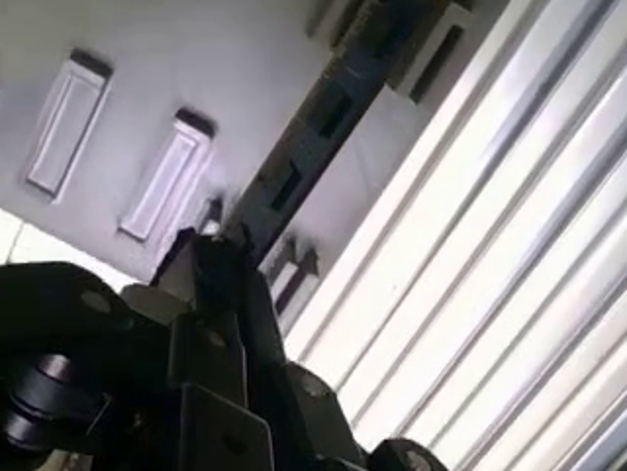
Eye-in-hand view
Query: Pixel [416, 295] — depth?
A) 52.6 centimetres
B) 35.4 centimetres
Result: B) 35.4 centimetres
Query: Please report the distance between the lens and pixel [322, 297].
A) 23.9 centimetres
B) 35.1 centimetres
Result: B) 35.1 centimetres
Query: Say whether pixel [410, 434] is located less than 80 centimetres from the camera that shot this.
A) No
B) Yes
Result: B) Yes
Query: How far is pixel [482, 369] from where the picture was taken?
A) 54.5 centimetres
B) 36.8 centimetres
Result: B) 36.8 centimetres
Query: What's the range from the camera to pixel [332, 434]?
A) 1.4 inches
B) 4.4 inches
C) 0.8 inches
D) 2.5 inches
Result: B) 4.4 inches
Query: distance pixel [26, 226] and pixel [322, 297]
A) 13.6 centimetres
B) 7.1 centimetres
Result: A) 13.6 centimetres
